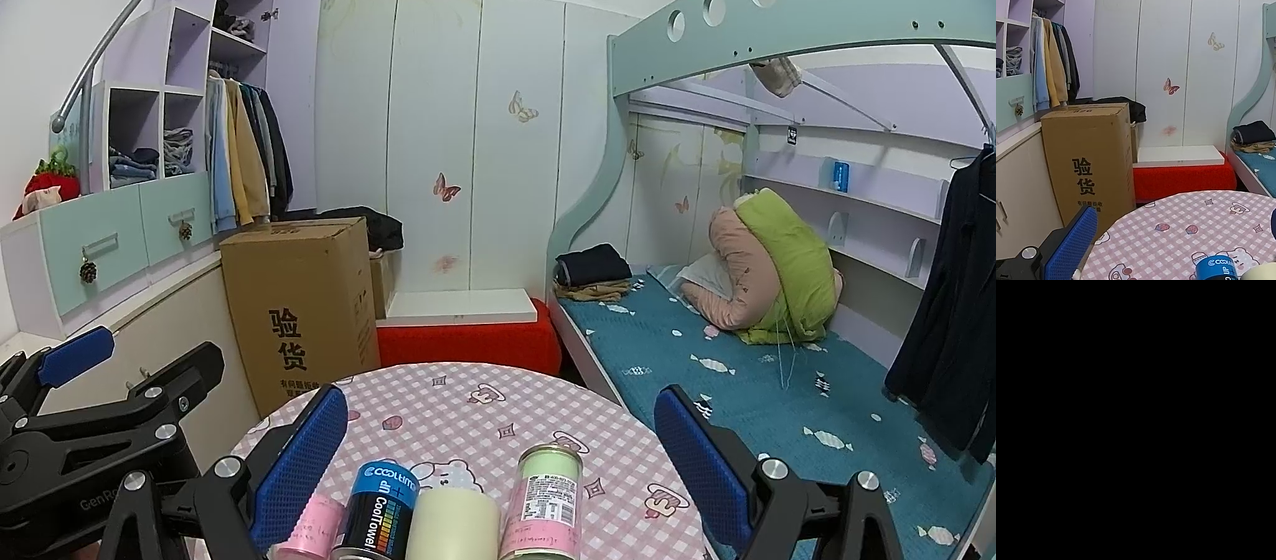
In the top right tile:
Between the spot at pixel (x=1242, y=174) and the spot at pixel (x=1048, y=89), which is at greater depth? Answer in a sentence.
Between the spot at pixel (x=1242, y=174) and the spot at pixel (x=1048, y=89), the one lying at greater depth is the spot at pixel (x=1242, y=174).
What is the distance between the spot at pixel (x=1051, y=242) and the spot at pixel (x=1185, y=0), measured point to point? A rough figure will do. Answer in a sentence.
The distance of the spot at pixel (x=1051, y=242) from the spot at pixel (x=1185, y=0) is about 180 cm.
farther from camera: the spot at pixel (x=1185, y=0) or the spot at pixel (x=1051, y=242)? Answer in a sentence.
Of the spot at pixel (x=1185, y=0) and the spot at pixel (x=1051, y=242), the one sitting further away is the spot at pixel (x=1185, y=0).
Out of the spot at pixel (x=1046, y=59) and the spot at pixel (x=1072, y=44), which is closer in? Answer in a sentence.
When the spot at pixel (x=1046, y=59) and the spot at pixel (x=1072, y=44) are compared by distance to the camera, the closer is the spot at pixel (x=1046, y=59).
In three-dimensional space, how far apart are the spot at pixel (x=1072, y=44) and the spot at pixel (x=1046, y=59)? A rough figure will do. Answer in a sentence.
The spot at pixel (x=1046, y=59) lies at a distance from the spot at pixel (x=1072, y=44) of about 45 cm.
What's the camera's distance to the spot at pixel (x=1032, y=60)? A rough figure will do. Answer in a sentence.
The z-distance from the camera to the spot at pixel (x=1032, y=60) is 111 cm.
